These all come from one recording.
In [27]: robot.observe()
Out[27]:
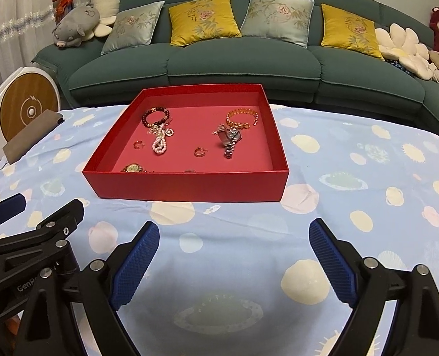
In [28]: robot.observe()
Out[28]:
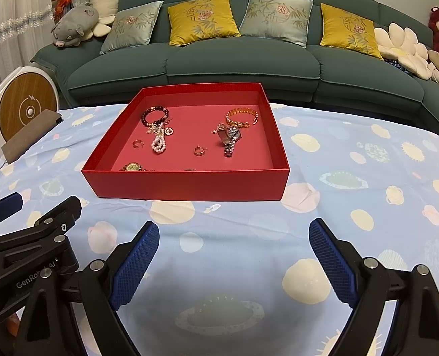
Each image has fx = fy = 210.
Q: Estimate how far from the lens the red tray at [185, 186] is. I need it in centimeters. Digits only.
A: 21.6
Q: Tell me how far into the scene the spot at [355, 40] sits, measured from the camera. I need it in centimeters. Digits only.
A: 81.5
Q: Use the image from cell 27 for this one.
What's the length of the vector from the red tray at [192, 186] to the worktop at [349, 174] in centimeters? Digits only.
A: 21.7
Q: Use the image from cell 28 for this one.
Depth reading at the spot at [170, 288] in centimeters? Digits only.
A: 16.7
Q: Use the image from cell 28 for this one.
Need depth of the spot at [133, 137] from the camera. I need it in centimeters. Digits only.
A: 33.2
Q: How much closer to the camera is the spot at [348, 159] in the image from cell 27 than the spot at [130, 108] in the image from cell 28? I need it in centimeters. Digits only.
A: 5.4
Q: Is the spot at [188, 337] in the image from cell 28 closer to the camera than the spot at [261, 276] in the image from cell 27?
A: Yes.
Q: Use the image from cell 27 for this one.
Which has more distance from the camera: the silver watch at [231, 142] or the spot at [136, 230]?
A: silver watch at [231, 142]
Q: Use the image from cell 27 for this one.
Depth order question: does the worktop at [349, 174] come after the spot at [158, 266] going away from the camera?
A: Yes.
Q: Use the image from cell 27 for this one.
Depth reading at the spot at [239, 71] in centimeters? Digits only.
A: 78.9
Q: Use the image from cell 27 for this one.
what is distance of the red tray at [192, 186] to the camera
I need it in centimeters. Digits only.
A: 21.6
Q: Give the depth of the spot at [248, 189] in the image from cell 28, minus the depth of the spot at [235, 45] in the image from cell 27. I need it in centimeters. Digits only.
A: -64.0
